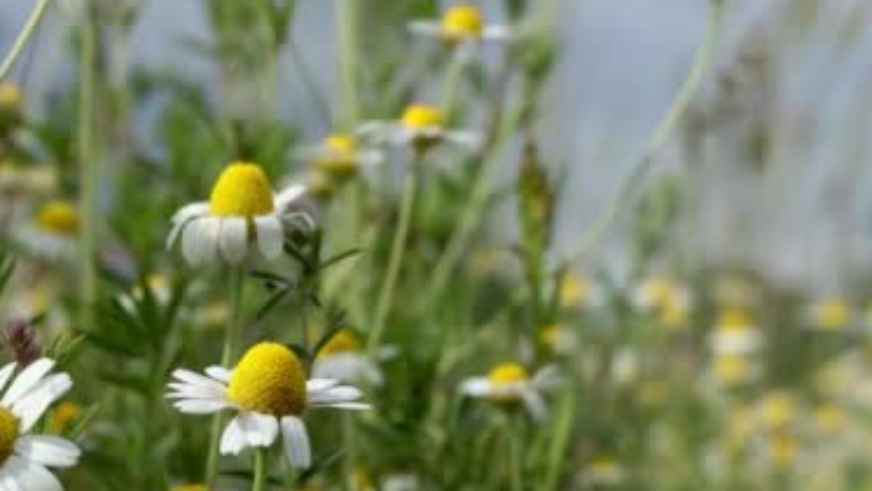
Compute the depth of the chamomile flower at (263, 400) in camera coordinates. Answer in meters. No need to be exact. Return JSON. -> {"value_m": 0.27}
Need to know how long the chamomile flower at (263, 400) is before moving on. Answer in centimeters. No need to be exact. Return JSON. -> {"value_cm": 2}
